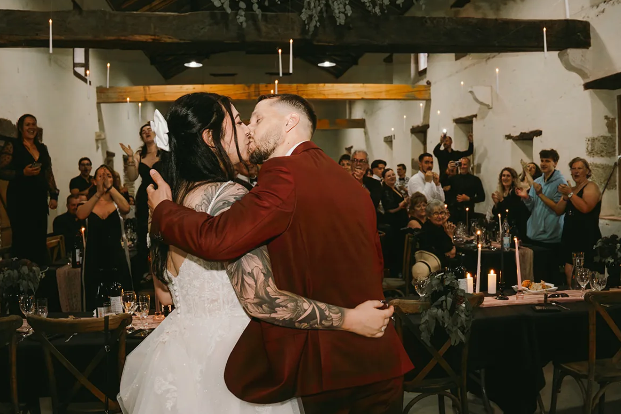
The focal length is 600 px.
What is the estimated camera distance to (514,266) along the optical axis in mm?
5811

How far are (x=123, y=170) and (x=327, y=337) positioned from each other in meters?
14.0

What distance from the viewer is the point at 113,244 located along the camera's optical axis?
15.6 ft

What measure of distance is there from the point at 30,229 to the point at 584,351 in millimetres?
4986

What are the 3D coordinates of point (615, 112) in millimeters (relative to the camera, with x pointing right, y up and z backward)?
(3588, 1109, -6968)

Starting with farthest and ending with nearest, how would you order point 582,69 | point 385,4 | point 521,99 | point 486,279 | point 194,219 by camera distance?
1. point 521,99
2. point 582,69
3. point 486,279
4. point 385,4
5. point 194,219

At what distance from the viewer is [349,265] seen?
1.61m

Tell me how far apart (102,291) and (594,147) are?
5981mm

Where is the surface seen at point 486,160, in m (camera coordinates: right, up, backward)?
(2.93, 0.77, -9.94)

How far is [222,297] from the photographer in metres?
1.67

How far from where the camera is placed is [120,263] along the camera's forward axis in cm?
474

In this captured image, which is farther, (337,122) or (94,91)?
(337,122)

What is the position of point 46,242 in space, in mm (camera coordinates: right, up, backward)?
(-2681, -361, -6237)

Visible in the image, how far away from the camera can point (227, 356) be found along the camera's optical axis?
1596 mm

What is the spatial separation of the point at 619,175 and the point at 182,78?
15268 mm

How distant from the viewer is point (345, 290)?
63.3 inches

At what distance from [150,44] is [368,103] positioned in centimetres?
1212

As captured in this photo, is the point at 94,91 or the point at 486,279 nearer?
the point at 486,279

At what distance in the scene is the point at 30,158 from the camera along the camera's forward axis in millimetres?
5810

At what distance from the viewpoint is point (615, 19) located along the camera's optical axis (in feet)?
21.2

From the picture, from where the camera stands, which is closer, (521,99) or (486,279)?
(486,279)

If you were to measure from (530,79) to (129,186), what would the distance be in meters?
10.2

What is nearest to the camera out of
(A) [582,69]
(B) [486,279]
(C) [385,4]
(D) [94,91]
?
(C) [385,4]
